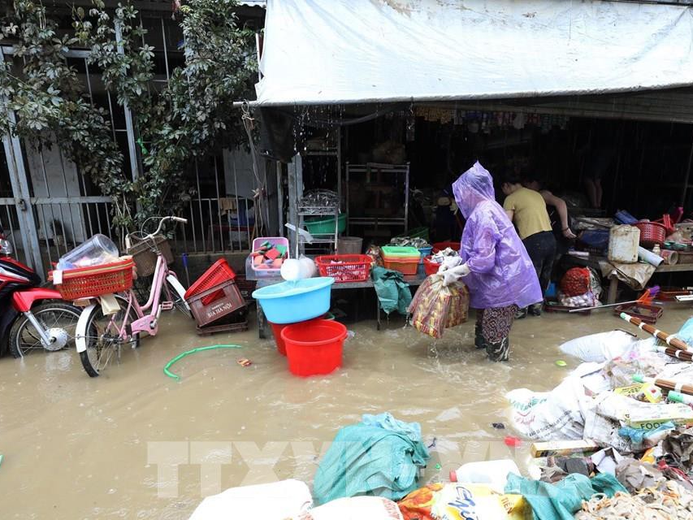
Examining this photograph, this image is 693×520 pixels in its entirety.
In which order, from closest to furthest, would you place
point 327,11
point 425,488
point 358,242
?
point 425,488, point 327,11, point 358,242

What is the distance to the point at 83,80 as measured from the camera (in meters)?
6.41

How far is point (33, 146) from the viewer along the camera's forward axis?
224 inches

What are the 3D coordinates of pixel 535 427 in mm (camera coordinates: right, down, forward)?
(1390, 1230, 3061)

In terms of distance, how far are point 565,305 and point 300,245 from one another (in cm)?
361

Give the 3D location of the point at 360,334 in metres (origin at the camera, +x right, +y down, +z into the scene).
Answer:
(0.17, 0.87, 4.98)

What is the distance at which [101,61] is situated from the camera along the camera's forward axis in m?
5.41

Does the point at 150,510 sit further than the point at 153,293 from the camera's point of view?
No

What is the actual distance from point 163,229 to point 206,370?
2.43 m

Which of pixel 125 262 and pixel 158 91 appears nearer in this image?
pixel 125 262

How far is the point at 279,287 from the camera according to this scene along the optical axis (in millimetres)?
4225

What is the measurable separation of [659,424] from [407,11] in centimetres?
462

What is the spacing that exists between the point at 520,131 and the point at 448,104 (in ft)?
13.2

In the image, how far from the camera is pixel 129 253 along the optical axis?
4.81 meters

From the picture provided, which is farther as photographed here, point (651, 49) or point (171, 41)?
point (171, 41)

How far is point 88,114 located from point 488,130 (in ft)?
18.9

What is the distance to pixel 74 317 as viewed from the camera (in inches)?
184

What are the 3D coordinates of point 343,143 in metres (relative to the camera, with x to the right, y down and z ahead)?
(-0.04, -1.80, 6.64)

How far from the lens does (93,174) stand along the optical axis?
5.69 m

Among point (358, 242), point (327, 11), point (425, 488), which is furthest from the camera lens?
point (358, 242)

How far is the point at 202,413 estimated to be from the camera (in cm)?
353

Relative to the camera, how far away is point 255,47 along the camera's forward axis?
18.0 ft

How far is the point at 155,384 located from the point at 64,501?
1357 mm
